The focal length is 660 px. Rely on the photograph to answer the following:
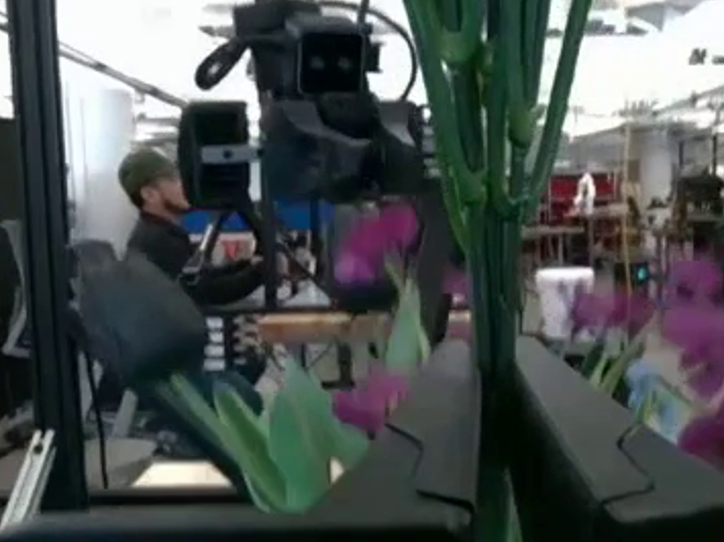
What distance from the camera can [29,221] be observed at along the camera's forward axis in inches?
26.32

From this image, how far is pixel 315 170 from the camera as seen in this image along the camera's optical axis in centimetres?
38.2

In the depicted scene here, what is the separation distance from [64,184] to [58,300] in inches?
4.58

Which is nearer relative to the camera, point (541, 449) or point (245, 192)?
point (541, 449)

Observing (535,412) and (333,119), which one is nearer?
(535,412)

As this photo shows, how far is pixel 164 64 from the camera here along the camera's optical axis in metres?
4.887

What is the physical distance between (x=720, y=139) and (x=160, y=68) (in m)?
4.150

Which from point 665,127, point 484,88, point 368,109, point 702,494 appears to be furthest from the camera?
point 665,127

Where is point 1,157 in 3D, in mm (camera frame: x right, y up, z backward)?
(-1916, 605, -3644)

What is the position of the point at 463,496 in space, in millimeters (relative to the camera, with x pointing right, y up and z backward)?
(9, -21, -60)

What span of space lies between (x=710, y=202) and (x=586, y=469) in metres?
5.361

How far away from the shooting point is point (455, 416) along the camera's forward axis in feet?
0.250

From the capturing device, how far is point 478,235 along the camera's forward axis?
10.3 centimetres

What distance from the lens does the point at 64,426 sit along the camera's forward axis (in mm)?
689

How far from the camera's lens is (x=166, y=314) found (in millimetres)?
217

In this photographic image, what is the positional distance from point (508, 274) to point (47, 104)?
67.4 cm

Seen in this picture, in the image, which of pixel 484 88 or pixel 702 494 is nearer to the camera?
pixel 702 494

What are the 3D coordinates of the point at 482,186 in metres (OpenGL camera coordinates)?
(0.019, 0.013, -0.101)

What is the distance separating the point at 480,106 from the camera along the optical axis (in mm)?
99

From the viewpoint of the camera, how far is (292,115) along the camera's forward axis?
0.382 meters

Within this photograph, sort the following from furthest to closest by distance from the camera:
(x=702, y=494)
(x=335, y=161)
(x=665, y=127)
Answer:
(x=665, y=127)
(x=335, y=161)
(x=702, y=494)

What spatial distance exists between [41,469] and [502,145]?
0.692m

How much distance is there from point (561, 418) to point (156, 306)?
16.8cm
